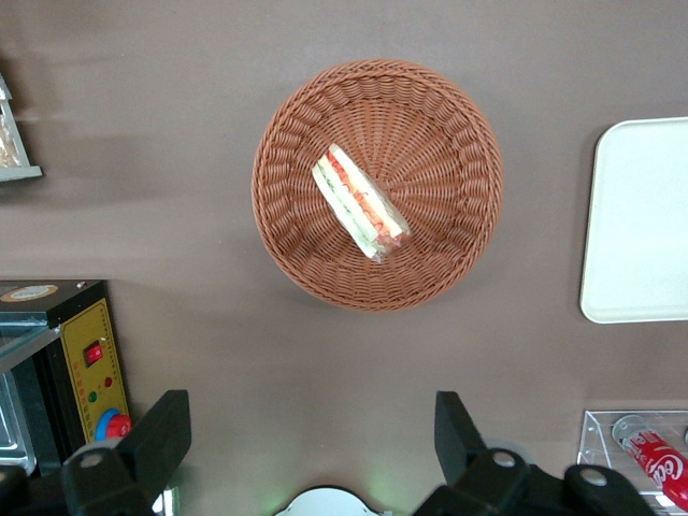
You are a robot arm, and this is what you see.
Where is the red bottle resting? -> In a clear container
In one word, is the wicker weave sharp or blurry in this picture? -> Sharp
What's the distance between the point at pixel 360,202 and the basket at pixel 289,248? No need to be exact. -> 0.13 m.
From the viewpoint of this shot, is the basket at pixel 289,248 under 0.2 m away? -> No.
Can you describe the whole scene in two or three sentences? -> A plain grey-brown surface is seen from above, with a round wicker basket holding a wrapped sandwich near the top centre. A white tray is on the right, a red bottle lies in a clear container at the lower right, and a black and yellow machine with buttons stands at the lower left. Dark gripper fingers show along the bottom edge.
